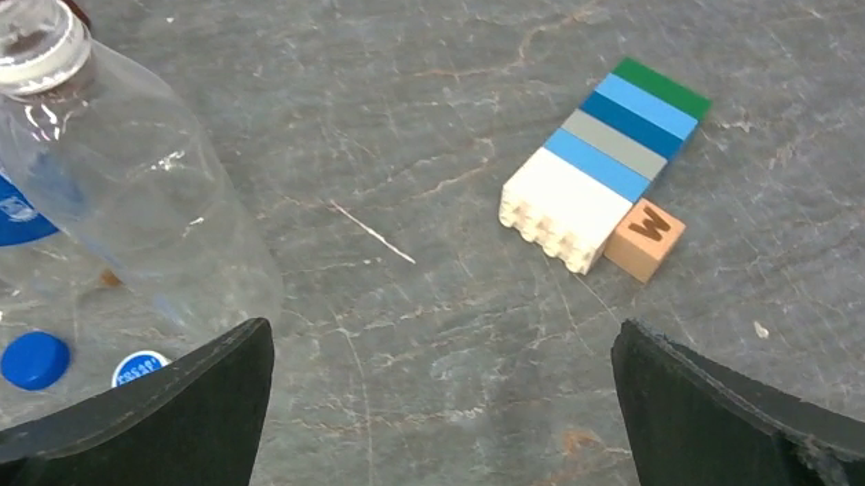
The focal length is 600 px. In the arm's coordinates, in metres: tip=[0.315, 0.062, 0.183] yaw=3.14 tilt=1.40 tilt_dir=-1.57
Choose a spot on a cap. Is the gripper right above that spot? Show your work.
Cap: at (36, 357)
Spot straight below the gripper: (451, 464)
Offset right in the image ≈ -0.220 m
Offset up in the image ≈ 0.053 m
Image right, in the arm's axes = (cos(yaw), sin(yaw)) = (cos(3.14), sin(3.14)) = (-1.000, 0.002)
Image up, in the arm's axes = (-sin(yaw), cos(yaw)) = (-0.002, -1.000)
Move = offset right · image right + offset up · image up = -0.220 · (-1.000, 0.002) + 0.053 · (-0.002, -1.000) = (0.220, -0.053) m
Goal = tip + move = (0.315, 0.062) + (0.220, -0.053) = (0.535, 0.009) m
Distance to move = √(0.220² + (-0.053)²) = 0.226 m
Lined up (within 0.02 m)? 0.226 ≥ 0.02, so no
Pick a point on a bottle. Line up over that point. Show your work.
Bottle: at (105, 150)
Spot straight below the gripper: (451, 464)
Offset right in the image ≈ -0.108 m
Offset up in the image ≈ 0.065 m
Image right, in the arm's axes = (cos(yaw), sin(yaw)) = (cos(3.14), sin(3.14)) = (-1.000, 0.002)
Image up, in the arm's axes = (-sin(yaw), cos(yaw)) = (-0.002, -1.000)
Move = offset right · image right + offset up · image up = -0.108 · (-1.000, 0.002) + 0.065 · (-0.002, -1.000) = (0.108, -0.065) m
Goal = tip + move = (0.315, 0.062) + (0.108, -0.065) = (0.423, -0.003) m
Distance to move = √(0.108² + (-0.065)²) = 0.126 m
Already lined up (within 0.02 m)? 0.126 ≥ 0.02, so no
